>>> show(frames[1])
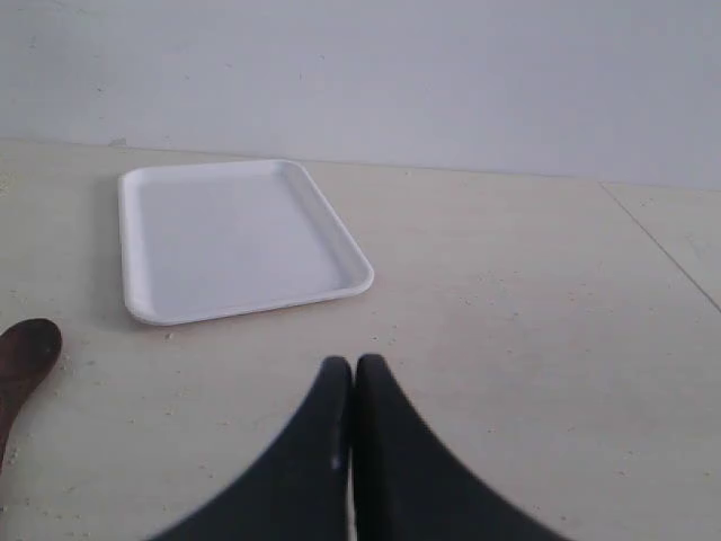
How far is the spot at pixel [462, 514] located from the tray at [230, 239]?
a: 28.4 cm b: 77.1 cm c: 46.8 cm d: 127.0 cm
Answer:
c
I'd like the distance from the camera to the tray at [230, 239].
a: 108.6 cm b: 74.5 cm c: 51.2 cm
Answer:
c
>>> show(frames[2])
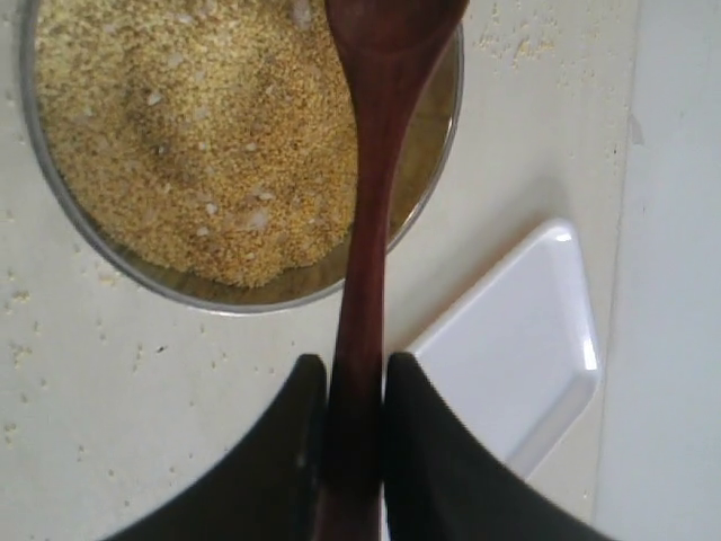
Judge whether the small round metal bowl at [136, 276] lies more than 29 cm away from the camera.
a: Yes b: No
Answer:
b
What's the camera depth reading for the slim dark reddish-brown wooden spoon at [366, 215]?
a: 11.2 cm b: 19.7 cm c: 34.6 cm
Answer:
a
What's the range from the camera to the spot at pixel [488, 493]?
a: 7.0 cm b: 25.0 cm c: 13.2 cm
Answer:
a
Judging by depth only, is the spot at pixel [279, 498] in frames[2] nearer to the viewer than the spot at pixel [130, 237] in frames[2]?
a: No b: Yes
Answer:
b
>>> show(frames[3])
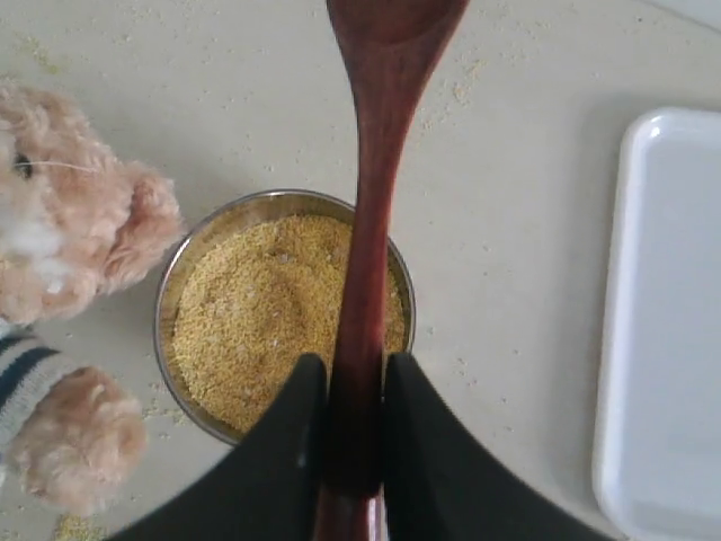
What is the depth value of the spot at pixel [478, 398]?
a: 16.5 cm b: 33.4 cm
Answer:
b
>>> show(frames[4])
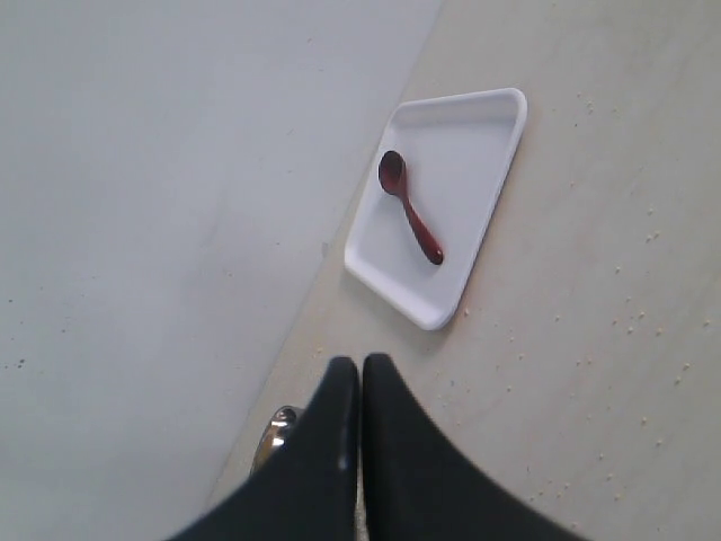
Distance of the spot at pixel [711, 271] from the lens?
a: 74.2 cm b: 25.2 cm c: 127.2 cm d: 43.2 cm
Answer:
b
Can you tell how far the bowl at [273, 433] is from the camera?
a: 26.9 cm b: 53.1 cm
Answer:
b
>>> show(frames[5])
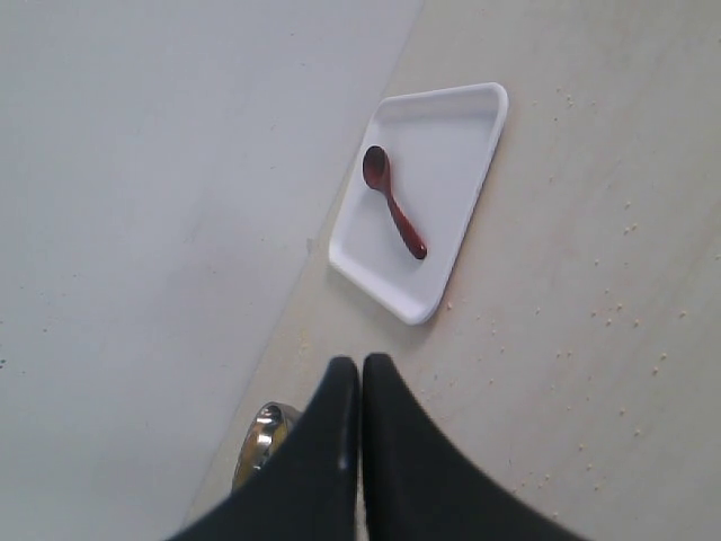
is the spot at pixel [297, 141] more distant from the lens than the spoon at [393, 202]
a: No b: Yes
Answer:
b
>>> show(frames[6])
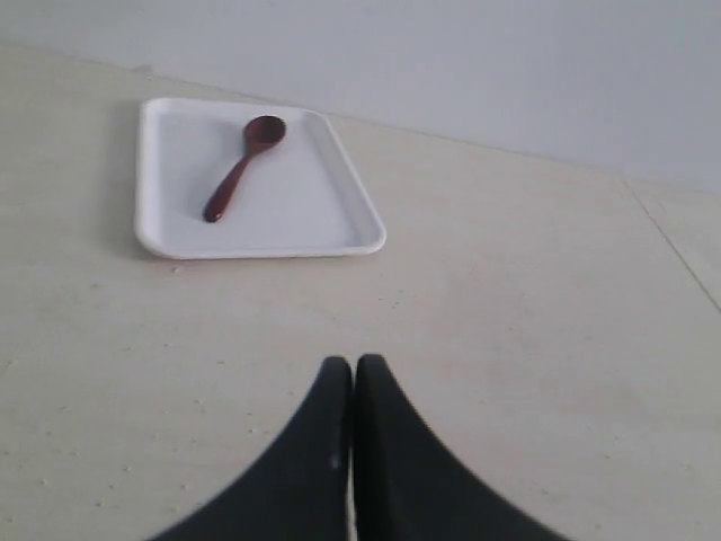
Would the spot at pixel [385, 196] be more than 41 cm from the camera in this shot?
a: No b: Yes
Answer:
b
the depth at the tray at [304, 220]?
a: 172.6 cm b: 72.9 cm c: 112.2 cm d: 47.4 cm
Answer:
d
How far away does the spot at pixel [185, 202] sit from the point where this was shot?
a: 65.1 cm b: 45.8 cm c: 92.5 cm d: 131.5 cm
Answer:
b
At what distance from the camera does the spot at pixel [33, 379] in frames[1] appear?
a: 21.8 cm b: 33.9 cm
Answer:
b
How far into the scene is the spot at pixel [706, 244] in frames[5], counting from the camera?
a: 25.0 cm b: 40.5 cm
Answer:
a
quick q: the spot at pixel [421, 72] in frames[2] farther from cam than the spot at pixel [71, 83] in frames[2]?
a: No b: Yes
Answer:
a
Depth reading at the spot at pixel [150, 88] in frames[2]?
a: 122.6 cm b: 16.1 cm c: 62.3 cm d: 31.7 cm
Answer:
b
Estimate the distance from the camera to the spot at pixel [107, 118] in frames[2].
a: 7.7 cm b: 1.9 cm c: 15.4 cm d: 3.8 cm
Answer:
c
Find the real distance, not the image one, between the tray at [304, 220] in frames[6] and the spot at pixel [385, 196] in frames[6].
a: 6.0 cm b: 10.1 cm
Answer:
b
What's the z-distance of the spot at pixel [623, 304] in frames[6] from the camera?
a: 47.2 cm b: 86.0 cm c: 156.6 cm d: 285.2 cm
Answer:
a
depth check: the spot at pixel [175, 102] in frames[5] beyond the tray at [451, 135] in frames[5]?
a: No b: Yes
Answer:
b
